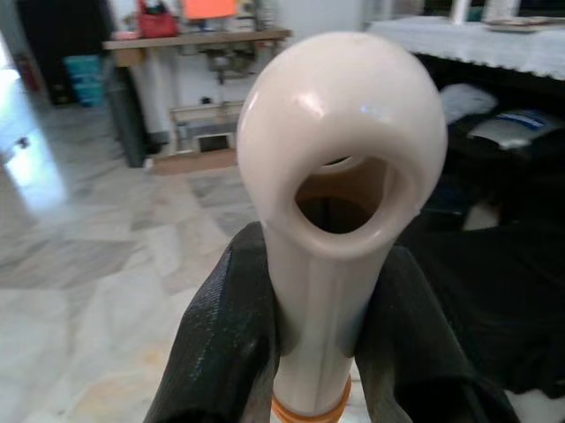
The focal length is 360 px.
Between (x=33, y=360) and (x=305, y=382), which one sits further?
(x=33, y=360)

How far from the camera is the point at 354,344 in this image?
0.271 ft

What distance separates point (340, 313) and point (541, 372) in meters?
1.035

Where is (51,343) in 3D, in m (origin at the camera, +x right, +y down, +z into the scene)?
(-0.653, 0.376, 1.004)

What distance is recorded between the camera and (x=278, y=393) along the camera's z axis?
0.093m

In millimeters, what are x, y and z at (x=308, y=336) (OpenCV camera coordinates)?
(5, 25, 72)

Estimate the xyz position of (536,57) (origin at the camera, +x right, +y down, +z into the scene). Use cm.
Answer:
(67.2, -40.6, 96.2)

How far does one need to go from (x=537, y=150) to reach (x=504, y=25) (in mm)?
388

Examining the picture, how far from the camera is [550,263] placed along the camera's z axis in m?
0.910

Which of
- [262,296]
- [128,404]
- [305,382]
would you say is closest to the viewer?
[262,296]

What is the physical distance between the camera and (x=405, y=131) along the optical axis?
0.071 m

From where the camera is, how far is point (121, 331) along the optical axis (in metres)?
1.026

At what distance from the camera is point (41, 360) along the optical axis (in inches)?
37.80

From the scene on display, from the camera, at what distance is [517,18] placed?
1.141m

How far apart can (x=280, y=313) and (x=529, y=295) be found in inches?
39.10

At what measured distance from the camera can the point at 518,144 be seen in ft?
3.164

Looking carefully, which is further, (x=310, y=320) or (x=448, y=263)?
(x=448, y=263)

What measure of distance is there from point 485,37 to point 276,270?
1.318 m

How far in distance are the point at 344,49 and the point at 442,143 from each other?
29 millimetres

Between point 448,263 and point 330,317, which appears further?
point 448,263

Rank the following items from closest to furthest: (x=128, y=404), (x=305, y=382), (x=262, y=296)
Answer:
(x=262, y=296) → (x=305, y=382) → (x=128, y=404)

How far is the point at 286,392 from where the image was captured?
3.63 inches

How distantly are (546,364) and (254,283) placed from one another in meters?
1.036
